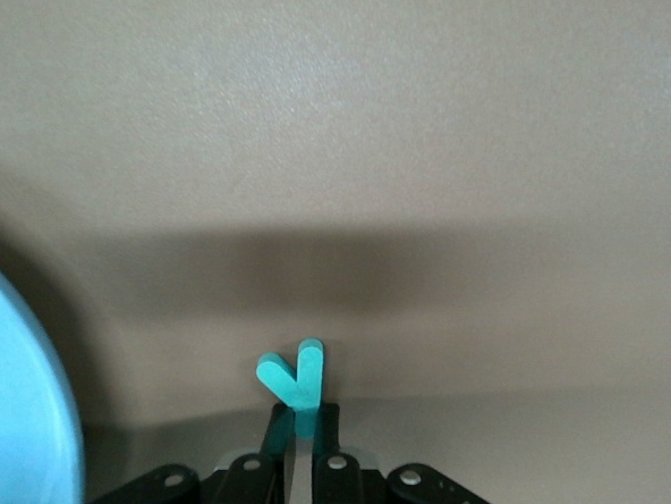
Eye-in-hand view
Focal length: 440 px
Question: Can you tell how far the surface at (137,189) is from the camera, in mm? Format: JSON
Answer: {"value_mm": 142}

Question: Quick sanity check: the surface at (375,208) more than 200 mm out from the camera? Format: JSON
Answer: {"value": false}

Question: What's the camera's distance to the surface at (481,460), in mm? Format: JSON
Answer: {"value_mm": 166}

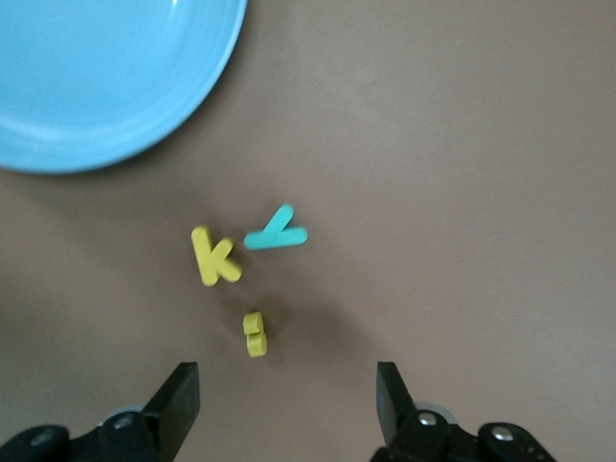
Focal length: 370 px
Question: Can you tell how far the surface at (236,63) is from the camera, in mm? Format: JSON
Answer: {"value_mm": 198}

Question: Quick sanity check: the surface at (355,293) more than 120 mm out from the camera? Format: JSON
Answer: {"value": true}

Question: What's the camera's distance to the surface at (90,86), in mm? Format: JSON
Answer: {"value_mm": 192}

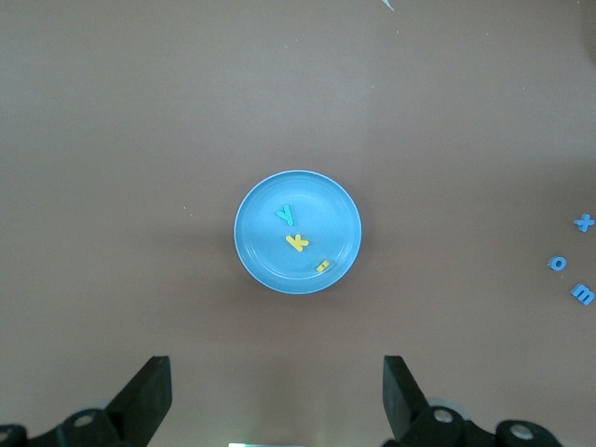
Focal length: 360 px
Question: Can you tell how far the surface at (408,377) is from the camera, in mm? Format: JSON
Answer: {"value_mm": 128}

Question: Quick sanity check: the surface at (403,46) more than 300 mm out from the camera? Format: JSON
Answer: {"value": true}

Question: What's the camera's distance to the surface at (75,135), in mm? Format: JSON
Answer: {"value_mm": 542}

